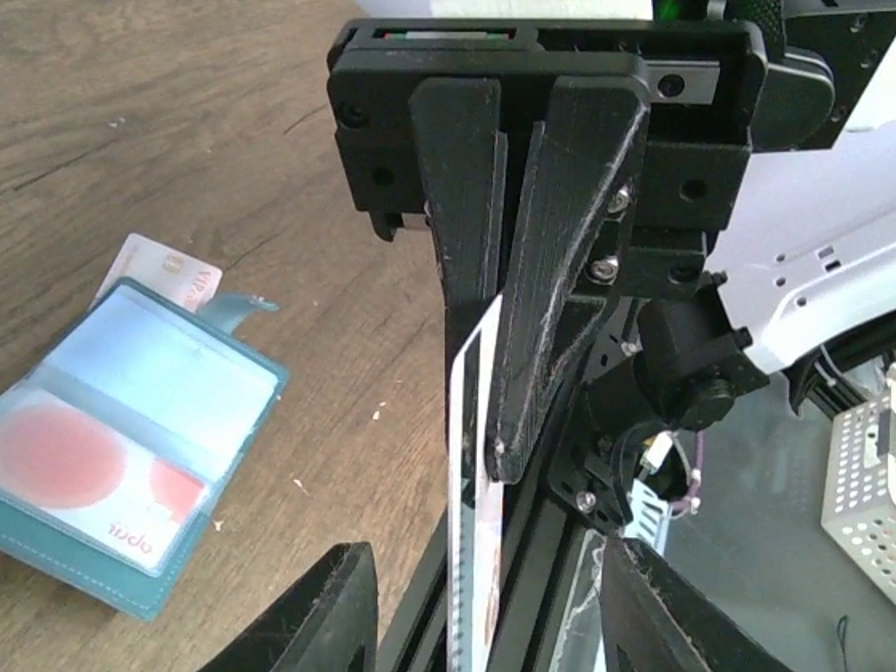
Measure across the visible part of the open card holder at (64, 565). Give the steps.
Physical size ≈ 10.1 cm
Edge pixels: (31, 371), (229, 479)
Apparent size = sqrt((229 - 31)^2 + (479 - 371)^2) = 226 px
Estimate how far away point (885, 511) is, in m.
0.593
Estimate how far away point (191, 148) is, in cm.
41.8
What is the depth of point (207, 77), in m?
0.460
